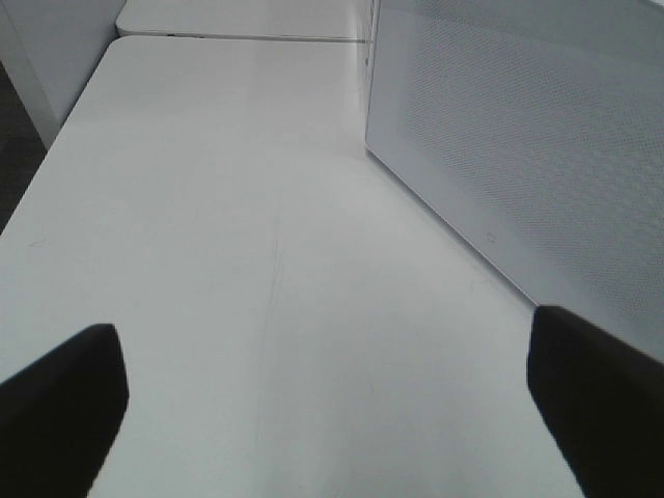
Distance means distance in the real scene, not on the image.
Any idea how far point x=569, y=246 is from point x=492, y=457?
156 mm.

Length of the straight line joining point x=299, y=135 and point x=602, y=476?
520 mm.

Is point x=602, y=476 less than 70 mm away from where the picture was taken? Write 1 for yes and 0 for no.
0

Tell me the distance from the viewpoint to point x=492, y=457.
356 mm.

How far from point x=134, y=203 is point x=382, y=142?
255 mm.

